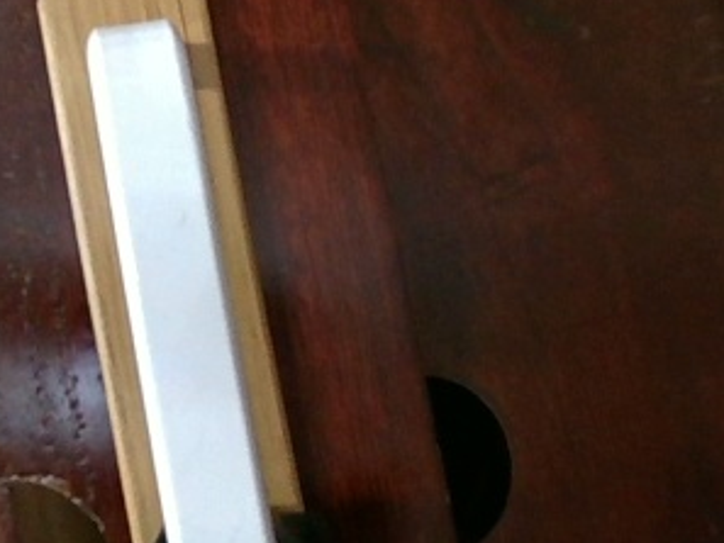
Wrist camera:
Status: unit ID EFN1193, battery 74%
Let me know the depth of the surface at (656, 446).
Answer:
213 mm
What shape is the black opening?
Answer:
Rounded, like a half circle
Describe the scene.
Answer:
A pale, smooth bar lies along a light tan wooden strip on the left side of the view. Around them are dark reddish-brown wooden surfaces. A dark rounded opening shows at the lower right, and part of another rounded edge is at the lower left.
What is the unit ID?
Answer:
EFN1193
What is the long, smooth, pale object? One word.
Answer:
Bar
